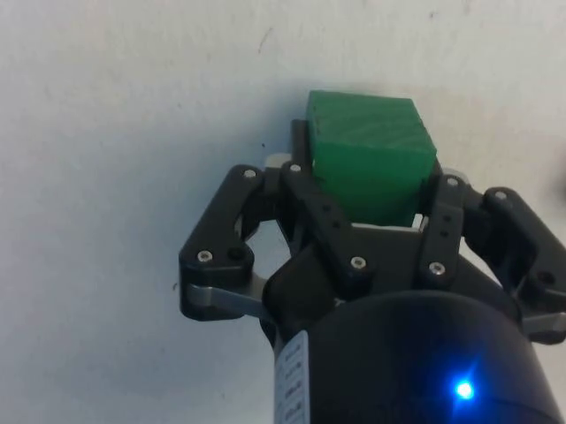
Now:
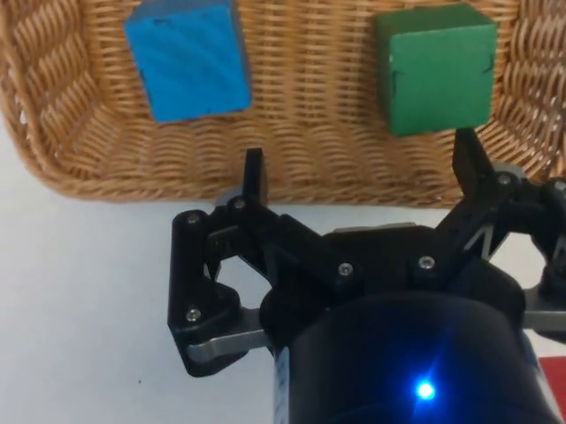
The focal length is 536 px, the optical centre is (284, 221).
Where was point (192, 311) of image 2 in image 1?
moved
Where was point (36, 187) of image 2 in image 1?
out of view
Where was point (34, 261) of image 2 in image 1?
out of view
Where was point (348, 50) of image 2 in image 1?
out of view
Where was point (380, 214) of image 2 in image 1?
out of view
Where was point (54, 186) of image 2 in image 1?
out of view
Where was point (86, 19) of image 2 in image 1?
out of view
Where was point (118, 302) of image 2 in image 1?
out of view
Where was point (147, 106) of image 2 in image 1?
out of view
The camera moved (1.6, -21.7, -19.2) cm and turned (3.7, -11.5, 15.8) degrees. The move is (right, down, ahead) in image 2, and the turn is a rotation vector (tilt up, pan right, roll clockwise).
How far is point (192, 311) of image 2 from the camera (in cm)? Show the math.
Same point in image 1: it moved, so can't triangulate
Depth ~ 14.5 cm
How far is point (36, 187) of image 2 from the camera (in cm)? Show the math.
Same point in image 1: out of view, so can't triangulate
Depth ~ 36.7 cm
